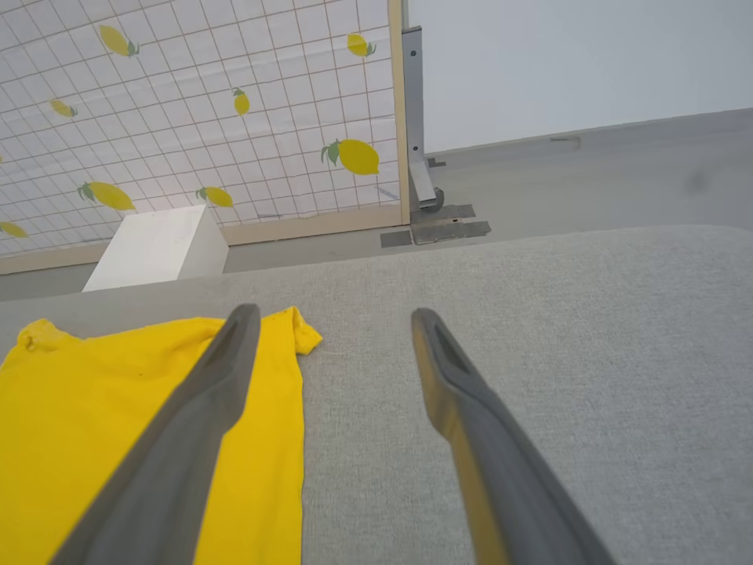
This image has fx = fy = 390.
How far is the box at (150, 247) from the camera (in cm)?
86.7
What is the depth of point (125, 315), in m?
0.404
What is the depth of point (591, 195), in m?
0.870
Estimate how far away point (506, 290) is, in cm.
33.5
